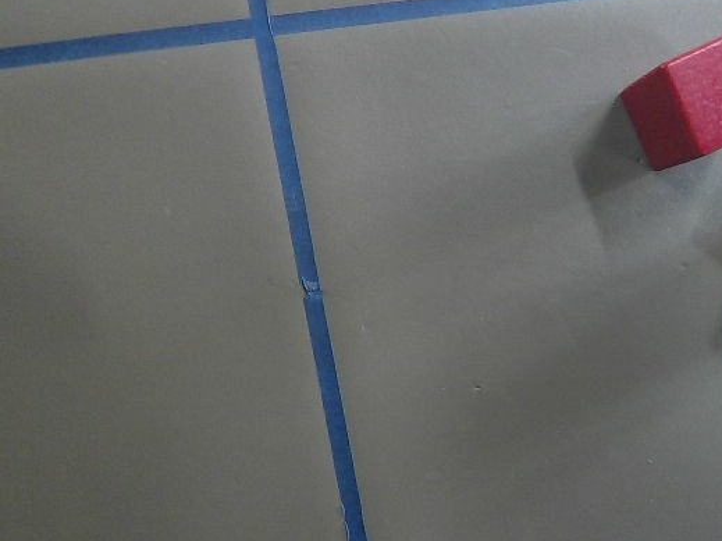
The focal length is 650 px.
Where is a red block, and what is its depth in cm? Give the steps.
Location: (706, 96)
Opposite edges: (679, 55), (720, 148)
Apparent size = sqrt((720 - 679)^2 + (148 - 55)^2) = 102 px
True size ≈ 4.9 cm
Distance from the camera = focal length * true size / apparent size = 650 * 4.9 / 102 = 31.2 cm
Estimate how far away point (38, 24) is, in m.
0.307
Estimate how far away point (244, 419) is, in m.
0.328
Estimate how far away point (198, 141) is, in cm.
32.0
